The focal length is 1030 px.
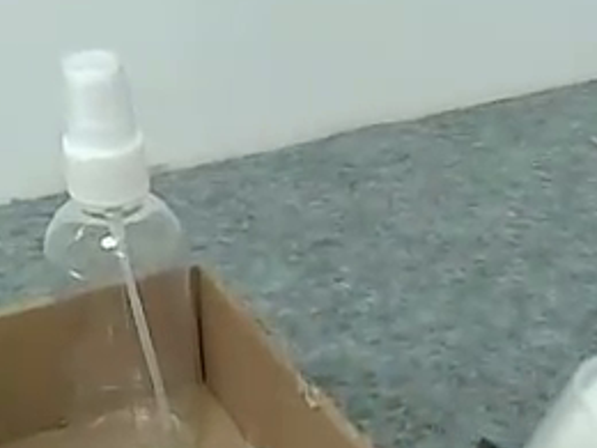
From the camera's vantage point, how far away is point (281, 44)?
1.825 feet

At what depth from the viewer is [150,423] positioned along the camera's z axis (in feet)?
1.21

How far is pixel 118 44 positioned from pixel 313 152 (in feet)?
0.40

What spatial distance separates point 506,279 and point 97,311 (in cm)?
20.6

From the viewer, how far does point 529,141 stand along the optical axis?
0.59 m

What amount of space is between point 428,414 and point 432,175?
0.20 metres

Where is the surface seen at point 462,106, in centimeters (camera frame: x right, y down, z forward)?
(10.0, -7.1, 63.3)

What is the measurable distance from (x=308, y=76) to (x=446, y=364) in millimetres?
219

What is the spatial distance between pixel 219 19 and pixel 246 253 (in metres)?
0.13

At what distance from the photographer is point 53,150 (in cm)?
52.5

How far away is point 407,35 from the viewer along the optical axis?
59.1cm

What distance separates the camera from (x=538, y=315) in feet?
1.44

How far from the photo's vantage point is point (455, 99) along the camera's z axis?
0.63 metres

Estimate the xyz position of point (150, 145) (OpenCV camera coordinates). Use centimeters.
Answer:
(-7.6, -4.0, 54.7)

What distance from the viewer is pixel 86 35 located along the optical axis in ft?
1.66

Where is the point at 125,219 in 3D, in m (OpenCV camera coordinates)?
(-0.050, -0.001, 0.308)

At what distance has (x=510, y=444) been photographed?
1.205 ft

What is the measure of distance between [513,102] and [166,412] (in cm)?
35.6
